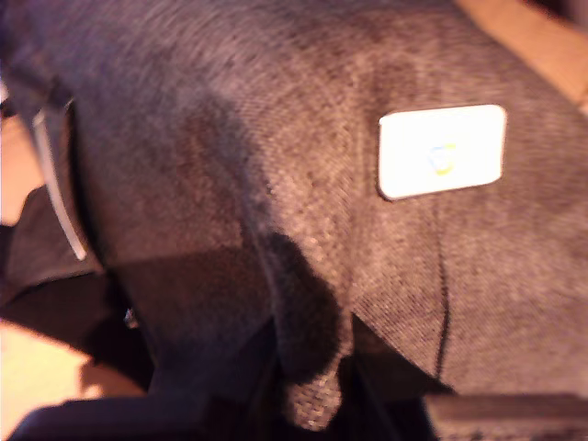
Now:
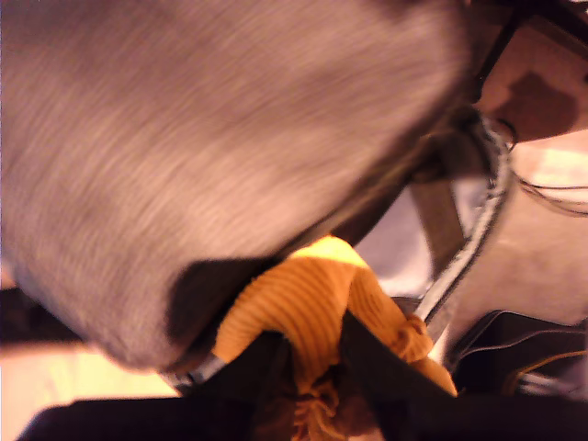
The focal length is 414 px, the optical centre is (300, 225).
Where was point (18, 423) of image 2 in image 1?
out of view
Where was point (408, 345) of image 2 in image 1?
out of view
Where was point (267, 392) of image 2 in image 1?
on the gripper
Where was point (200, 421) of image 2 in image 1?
on the gripper
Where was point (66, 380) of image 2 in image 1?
[18, 383]
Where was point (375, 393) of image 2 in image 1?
on the gripper
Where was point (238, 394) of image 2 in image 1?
on the gripper
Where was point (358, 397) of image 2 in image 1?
on the gripper
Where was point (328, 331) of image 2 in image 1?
moved
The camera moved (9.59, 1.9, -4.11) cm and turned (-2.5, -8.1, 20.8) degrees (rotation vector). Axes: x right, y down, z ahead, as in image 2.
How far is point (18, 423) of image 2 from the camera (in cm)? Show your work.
Match in image 1: out of view, so can't triangulate
Depth by eye ≈ 35.2 cm
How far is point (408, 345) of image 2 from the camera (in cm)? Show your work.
Match in image 1: out of view, so can't triangulate
Depth by eye ≈ 13.3 cm
